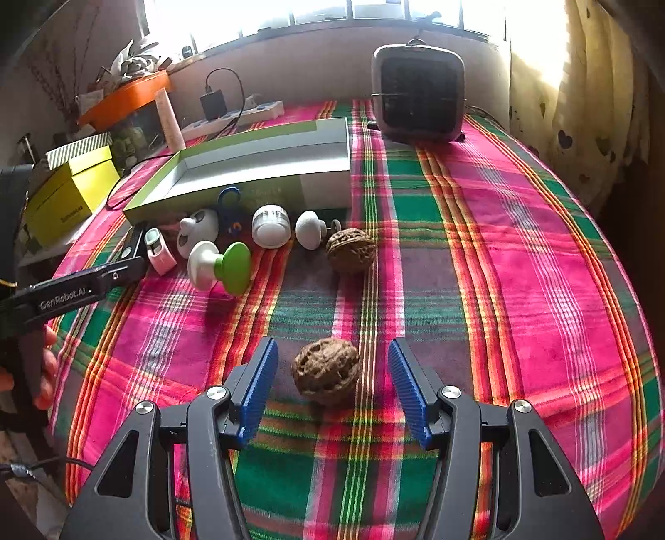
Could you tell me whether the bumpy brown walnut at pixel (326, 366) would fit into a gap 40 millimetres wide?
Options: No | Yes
Yes

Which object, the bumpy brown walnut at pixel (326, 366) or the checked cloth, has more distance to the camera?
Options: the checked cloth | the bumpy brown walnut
the checked cloth

